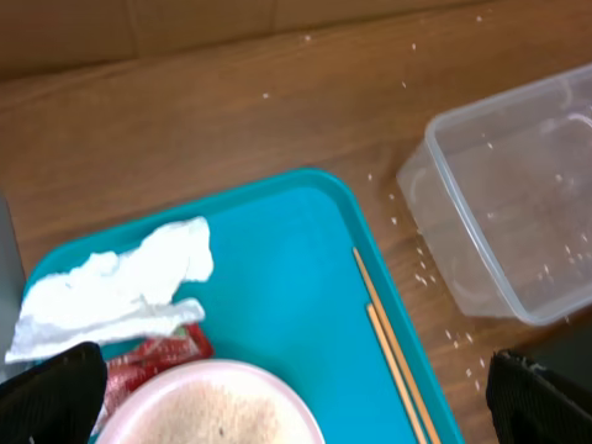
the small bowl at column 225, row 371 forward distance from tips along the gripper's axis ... 7 inches.
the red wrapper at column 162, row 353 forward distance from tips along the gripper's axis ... 7 inches.
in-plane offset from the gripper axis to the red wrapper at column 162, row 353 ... 4 inches to the left / 7 inches down.
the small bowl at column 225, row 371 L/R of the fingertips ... Left.
